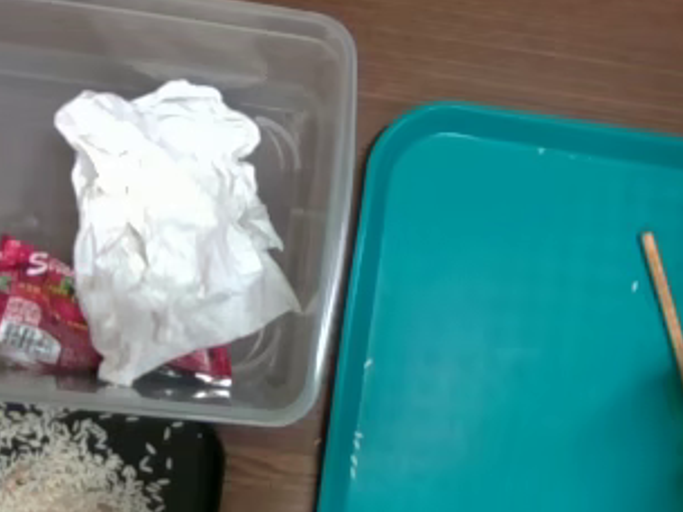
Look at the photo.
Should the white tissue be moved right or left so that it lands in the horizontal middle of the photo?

Right.

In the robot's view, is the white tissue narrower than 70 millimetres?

No.

